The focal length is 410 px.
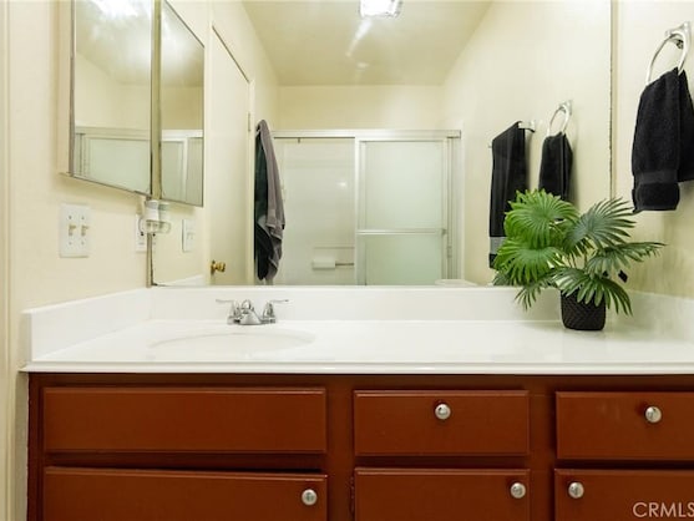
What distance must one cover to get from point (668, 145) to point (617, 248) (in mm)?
264

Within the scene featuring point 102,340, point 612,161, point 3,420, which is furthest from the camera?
point 612,161

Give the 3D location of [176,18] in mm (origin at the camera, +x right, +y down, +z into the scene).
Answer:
(-557, -790, 1315)

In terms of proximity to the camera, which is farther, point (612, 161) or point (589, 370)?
point (612, 161)

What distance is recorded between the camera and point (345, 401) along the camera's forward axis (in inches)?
31.6

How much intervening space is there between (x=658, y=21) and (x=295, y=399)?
134 cm

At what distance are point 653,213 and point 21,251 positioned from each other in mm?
1527

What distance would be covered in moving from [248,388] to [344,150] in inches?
32.9

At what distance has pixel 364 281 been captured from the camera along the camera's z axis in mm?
1333

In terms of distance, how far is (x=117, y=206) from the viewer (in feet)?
3.65

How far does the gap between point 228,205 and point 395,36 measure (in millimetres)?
779

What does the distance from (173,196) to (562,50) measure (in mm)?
1374

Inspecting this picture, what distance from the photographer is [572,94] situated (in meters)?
1.35

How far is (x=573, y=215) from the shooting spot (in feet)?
3.89

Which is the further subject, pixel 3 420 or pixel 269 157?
pixel 269 157

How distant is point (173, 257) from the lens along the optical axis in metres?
1.35

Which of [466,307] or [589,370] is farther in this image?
[466,307]

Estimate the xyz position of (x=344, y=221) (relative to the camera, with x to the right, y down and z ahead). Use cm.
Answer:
(-1, -13, 134)

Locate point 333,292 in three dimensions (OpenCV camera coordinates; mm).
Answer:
(-45, 101, 1298)

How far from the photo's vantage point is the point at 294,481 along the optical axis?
780 mm

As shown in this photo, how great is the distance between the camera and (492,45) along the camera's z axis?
1377 mm

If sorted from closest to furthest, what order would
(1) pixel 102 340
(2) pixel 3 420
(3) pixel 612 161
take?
(2) pixel 3 420, (1) pixel 102 340, (3) pixel 612 161

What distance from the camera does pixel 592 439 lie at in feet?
2.61
